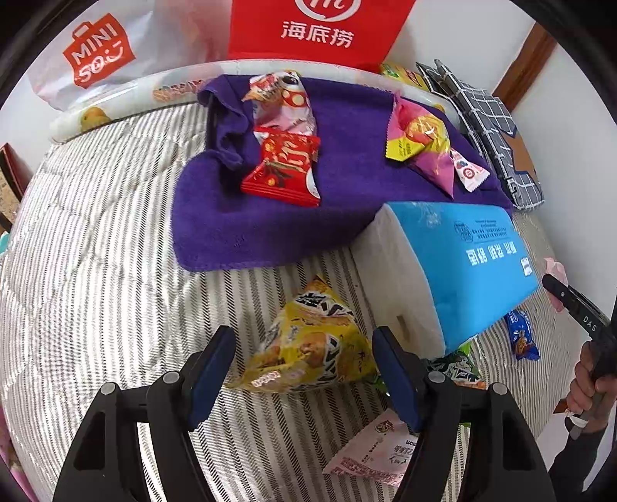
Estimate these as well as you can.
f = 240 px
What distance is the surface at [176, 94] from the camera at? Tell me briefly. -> Roughly 18.4 cm from the viewpoint.
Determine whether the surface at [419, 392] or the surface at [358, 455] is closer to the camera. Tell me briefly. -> Pretty sure it's the surface at [419, 392].
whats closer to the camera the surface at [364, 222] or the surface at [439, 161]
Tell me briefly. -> The surface at [364, 222] sits closer.
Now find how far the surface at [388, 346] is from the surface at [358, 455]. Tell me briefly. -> I get 7.2 cm.
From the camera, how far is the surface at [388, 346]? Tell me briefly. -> Somewhere near 9.1 cm.
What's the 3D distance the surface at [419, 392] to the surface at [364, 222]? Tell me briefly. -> roughly 10.3 cm
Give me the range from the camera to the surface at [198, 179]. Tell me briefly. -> The camera is 11.9 cm from the surface at [198, 179].
